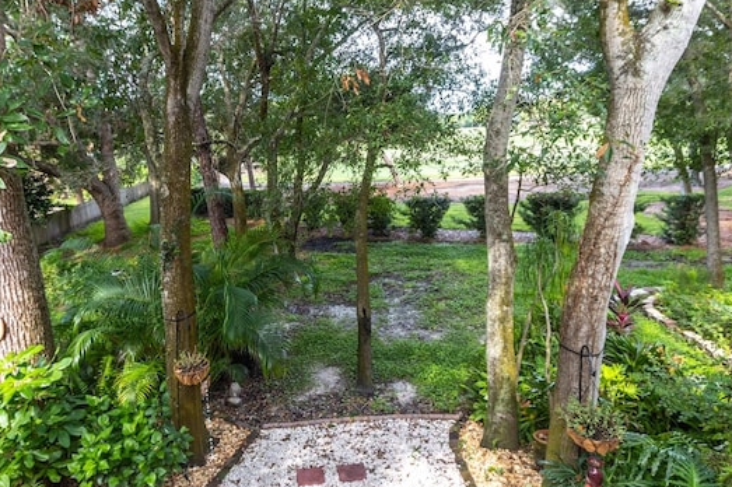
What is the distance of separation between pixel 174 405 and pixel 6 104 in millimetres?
2156

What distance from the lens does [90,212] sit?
1285 centimetres

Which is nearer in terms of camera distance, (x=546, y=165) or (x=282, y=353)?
(x=546, y=165)

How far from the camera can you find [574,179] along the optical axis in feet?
9.64

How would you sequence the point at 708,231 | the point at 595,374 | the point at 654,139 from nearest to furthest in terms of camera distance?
the point at 595,374 < the point at 654,139 < the point at 708,231

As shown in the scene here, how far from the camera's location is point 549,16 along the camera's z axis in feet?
7.66

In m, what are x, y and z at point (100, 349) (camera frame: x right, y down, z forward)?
(-2.11, 0.83, 3.59)

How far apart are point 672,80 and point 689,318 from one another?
280 centimetres

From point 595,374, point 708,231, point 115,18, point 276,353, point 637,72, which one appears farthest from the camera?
point 708,231

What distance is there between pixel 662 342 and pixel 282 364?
4.10 metres

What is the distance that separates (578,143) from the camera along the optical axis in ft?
9.30

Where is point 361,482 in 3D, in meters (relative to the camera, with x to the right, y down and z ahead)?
(-0.03, 1.57, 3.09)

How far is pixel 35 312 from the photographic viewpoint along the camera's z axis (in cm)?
300

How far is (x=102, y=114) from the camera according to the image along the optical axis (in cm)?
691

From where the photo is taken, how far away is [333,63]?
483cm

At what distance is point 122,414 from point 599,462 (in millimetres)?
2807

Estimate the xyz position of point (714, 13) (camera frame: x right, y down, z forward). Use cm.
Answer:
(396, -263, 527)

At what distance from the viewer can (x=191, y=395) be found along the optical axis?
310 centimetres

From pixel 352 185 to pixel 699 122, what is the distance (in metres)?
4.09

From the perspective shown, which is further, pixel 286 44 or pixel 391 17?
pixel 286 44

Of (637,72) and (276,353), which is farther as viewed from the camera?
(276,353)

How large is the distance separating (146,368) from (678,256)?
368 inches

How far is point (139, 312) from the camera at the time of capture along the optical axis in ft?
12.1
